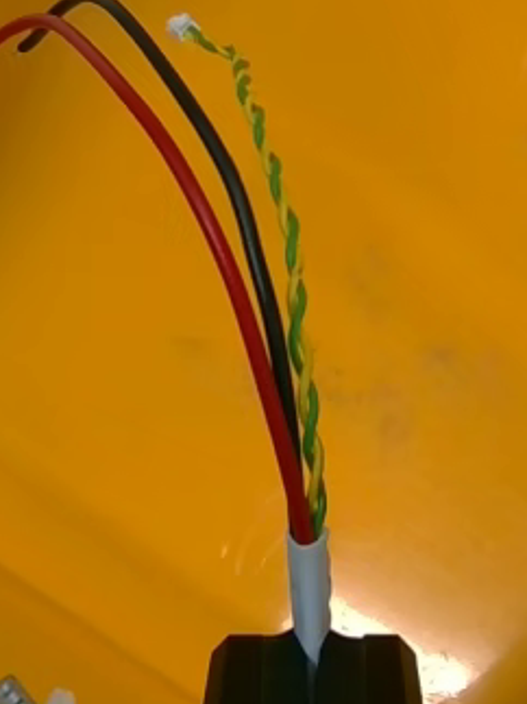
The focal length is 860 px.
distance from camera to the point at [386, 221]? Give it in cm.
24.2
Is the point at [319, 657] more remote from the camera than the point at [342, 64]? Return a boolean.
false
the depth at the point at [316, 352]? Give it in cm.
26.1
